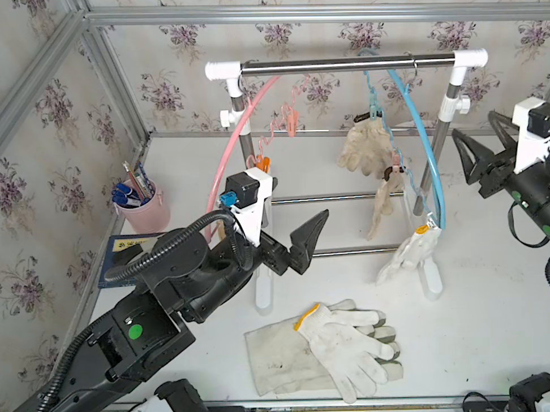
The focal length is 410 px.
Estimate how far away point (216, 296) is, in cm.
48.2
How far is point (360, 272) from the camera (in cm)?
95.1
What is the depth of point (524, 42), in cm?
107.1
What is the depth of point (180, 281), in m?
0.414
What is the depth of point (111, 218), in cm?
109.8
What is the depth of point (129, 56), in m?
1.079
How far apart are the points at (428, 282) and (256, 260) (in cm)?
50.5
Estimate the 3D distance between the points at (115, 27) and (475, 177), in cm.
92.2
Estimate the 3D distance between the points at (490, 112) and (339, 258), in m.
0.483
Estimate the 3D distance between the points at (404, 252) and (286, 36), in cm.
62.0
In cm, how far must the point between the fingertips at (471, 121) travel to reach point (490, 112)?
3.2
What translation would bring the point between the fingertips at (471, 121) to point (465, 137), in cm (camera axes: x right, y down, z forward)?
-2.1, 2.6, -3.5
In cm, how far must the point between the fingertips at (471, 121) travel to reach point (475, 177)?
9.3
